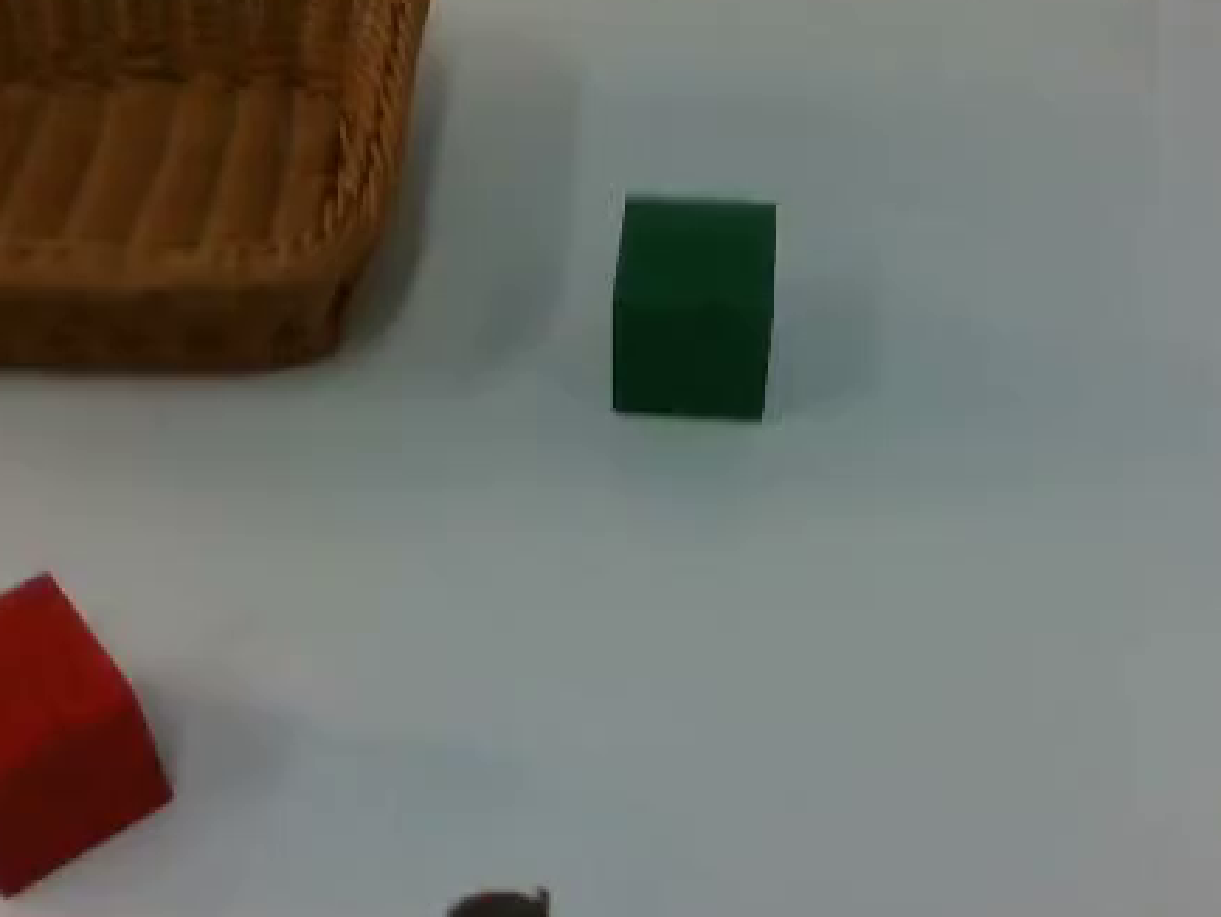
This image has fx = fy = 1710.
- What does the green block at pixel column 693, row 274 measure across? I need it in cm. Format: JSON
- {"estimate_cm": 4.7}
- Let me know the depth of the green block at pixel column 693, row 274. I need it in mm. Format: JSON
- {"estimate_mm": 515}
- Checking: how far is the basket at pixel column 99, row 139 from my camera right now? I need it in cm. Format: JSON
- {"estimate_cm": 62.5}
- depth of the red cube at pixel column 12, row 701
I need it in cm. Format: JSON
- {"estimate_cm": 41.6}
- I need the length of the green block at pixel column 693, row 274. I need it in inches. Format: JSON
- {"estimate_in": 2.6}
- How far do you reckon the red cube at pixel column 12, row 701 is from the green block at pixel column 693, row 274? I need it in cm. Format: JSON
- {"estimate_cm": 22.9}
